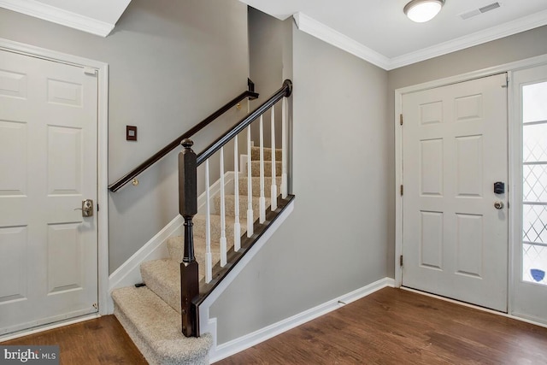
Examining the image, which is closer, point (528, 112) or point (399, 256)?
point (528, 112)

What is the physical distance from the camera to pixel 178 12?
112 inches

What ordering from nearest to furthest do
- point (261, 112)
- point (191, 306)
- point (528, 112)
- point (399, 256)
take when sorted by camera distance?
point (191, 306), point (261, 112), point (528, 112), point (399, 256)

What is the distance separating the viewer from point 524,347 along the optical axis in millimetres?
2061

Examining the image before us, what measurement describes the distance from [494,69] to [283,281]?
256 centimetres

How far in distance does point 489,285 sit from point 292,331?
1819 mm

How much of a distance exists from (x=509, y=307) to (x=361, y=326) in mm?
1329

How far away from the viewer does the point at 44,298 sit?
2199 mm

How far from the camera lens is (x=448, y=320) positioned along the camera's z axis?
2471 millimetres

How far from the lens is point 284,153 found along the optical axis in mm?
2342

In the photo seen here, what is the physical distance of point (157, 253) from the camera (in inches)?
106

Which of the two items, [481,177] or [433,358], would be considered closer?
[433,358]

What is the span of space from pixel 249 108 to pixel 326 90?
1.14 metres

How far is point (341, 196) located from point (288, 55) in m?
1.31

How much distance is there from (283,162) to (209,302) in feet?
3.70

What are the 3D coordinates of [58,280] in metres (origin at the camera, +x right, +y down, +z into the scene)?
(-1.62, 0.74, 2.26)

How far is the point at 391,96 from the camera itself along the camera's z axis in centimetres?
331

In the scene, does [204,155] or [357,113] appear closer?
[204,155]

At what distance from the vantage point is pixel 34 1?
6.73 feet

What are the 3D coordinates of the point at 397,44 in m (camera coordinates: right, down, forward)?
(1.20, -1.33, 2.89)

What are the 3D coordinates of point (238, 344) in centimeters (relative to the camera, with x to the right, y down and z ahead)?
(-24, 108, 201)

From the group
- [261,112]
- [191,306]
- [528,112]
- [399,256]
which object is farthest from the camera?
[399,256]

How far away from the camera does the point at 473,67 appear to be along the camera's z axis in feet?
8.97
